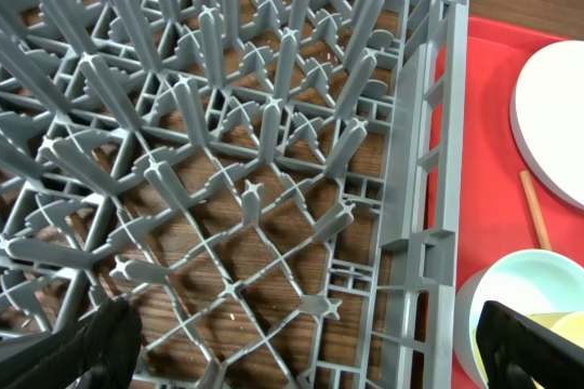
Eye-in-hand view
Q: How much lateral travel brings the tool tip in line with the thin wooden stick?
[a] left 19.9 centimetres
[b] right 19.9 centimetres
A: [b]
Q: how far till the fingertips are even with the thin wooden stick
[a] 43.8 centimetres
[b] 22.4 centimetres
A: [b]
